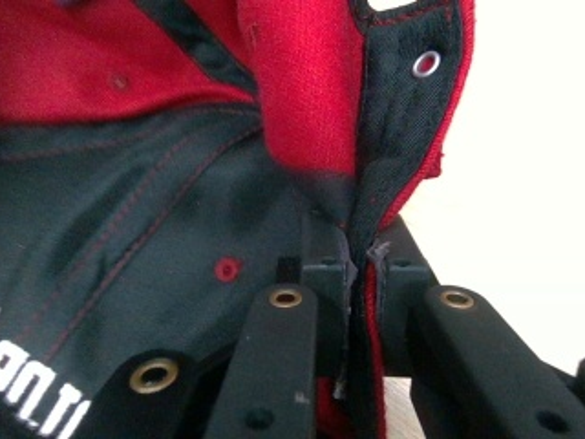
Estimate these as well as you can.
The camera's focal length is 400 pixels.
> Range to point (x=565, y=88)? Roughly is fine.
200 mm.
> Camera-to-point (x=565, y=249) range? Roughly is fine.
163 mm.
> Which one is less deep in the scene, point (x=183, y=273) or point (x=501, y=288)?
Point (x=183, y=273).
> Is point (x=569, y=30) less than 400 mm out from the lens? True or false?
True.
